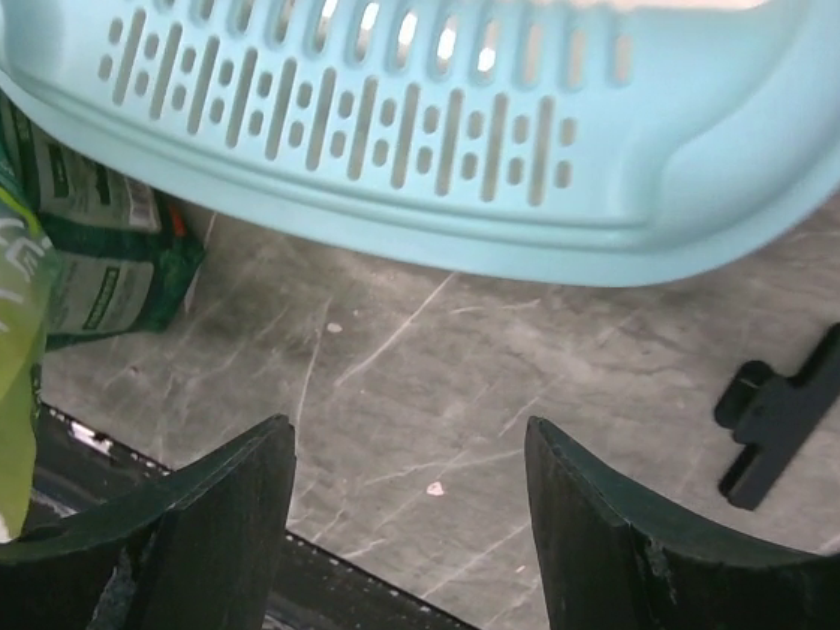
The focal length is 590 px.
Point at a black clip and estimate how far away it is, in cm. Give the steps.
Pixel: (771, 412)
Endpoints: (739, 372), (815, 428)
Apparent span = √((815 − 739)² + (428 − 372)²) = 94 px
True span ≈ 4.3 cm
Distance = focal length × true span / apparent span = 590 × 4.3 / 94 = 27.0 cm
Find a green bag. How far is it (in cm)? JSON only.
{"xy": [0, 265], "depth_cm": 19.9}
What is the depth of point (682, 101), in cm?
16.0
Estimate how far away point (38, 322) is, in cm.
20.5
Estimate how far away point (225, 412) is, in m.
0.348
